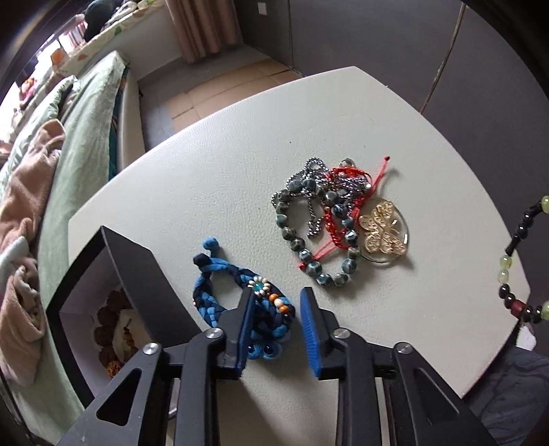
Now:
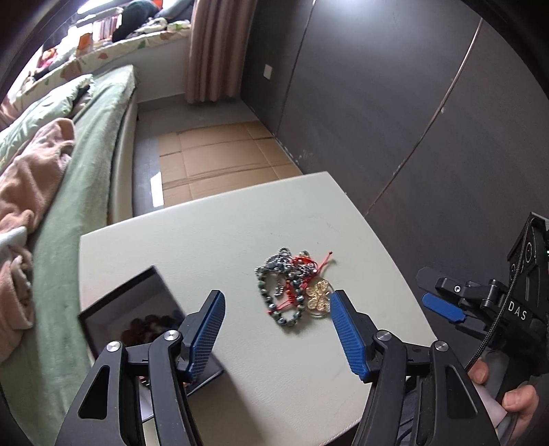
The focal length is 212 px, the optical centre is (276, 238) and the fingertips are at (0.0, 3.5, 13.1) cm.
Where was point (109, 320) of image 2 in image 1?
[84, 301]
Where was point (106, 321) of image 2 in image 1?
[81, 304]
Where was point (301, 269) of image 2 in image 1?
[345, 186]
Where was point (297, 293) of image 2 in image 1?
[344, 227]
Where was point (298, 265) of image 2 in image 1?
[340, 180]
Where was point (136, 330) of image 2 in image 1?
[112, 306]
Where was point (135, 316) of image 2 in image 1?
[110, 288]
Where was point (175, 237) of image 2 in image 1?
[161, 178]
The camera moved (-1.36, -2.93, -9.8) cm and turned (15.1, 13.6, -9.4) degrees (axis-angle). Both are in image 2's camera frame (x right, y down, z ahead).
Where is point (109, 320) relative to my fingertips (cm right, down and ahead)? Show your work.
Same point in image 1: (84, 301)
Lens distortion: too large to triangulate
Depth ~ 15.5 cm
Right of the camera ~ -17.2 cm
Down from the camera ~ 8.5 cm
Offset = (right, down, depth) - fingertips = (-17.2, 8.5, 15.5) - (0.0, 3.5, 13.1) = (-17.2, 5.0, 2.4) cm
If I closed now, would that point be between the fingertips? no
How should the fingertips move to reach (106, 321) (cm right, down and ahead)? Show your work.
Same point in image 1: (81, 304)
Lens distortion: too large to triangulate
Depth ~ 15.1 cm
Right of the camera ~ -17.3 cm
Down from the camera ~ 8.4 cm
Offset = (right, down, depth) - fingertips = (-17.3, 8.4, 15.1) - (0.0, 3.5, 13.1) = (-17.3, 4.9, 2.0) cm
If I closed now, would that point be between the fingertips? no
